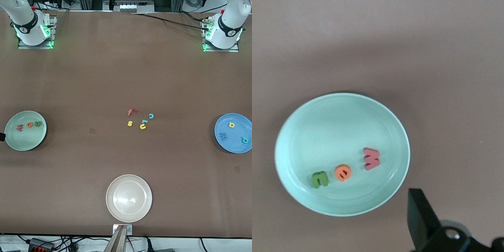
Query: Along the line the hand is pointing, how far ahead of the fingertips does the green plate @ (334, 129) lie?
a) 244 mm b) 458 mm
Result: a) 244 mm
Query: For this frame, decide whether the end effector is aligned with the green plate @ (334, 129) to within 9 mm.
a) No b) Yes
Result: a) No
